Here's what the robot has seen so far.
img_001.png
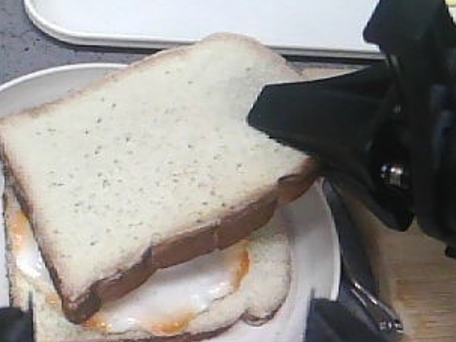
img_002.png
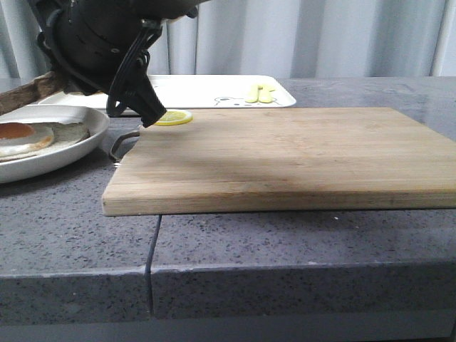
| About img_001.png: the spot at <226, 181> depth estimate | 30.4 centimeters |
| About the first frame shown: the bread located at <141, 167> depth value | 31.0 centimeters |
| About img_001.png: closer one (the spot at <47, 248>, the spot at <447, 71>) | the spot at <447, 71> |
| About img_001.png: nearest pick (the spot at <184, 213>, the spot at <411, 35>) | the spot at <411, 35> |
